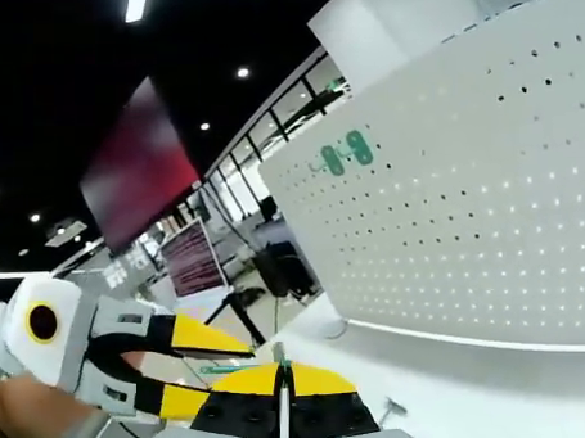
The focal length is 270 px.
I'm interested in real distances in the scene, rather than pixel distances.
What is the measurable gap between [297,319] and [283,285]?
2111 mm

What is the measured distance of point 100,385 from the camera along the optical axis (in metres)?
0.118

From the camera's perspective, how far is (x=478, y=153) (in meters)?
0.209

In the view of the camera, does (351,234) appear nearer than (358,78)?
Yes

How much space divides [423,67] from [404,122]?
66 millimetres

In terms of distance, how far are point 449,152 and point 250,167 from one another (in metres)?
5.326

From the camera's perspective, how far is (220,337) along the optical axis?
135mm

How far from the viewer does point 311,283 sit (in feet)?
8.781

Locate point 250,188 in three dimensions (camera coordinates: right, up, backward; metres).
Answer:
(-0.859, 0.633, -5.473)

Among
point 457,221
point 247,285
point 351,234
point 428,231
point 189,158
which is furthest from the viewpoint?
point 247,285

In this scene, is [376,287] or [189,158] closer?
[376,287]

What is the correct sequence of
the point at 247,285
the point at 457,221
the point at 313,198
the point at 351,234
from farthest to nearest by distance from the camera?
the point at 247,285
the point at 313,198
the point at 351,234
the point at 457,221

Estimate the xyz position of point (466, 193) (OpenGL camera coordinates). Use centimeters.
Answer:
(17.9, 2.9, -23.9)

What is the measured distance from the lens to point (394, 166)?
0.965 ft

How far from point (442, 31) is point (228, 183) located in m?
4.999

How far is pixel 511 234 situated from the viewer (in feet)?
0.697

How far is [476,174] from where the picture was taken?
220mm

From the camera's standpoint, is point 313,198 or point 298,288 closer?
point 313,198

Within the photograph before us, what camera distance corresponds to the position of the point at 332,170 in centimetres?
37.1

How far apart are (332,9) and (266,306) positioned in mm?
3317

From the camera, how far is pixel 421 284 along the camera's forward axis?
0.344 meters

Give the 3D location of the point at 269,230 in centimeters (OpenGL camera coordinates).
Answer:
(-24.8, -12.4, -292.0)

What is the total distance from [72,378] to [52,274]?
20.631ft
